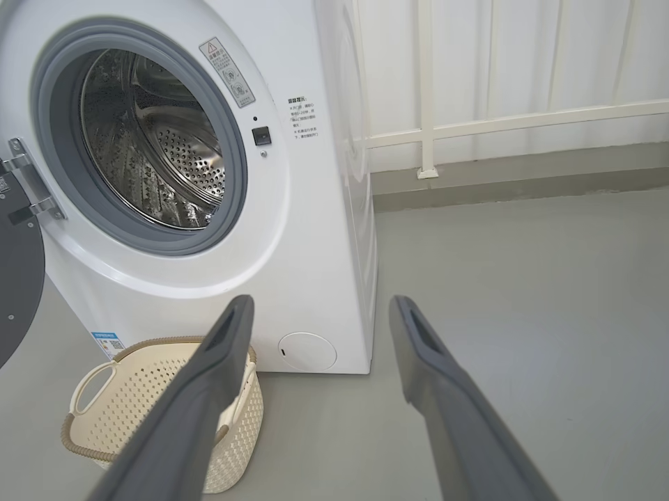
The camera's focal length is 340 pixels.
The distance between the camera and the metal hinge near (42, 207) comes out to 50 centimetres.
Along the optical axis, point (168, 91) is offset behind point (308, 75) by 32 centimetres.
Relative to point (79, 64), point (471, 90) is further back by 72 centimetres.
The camera sees point (87, 220) at a depth of 53 centimetres.
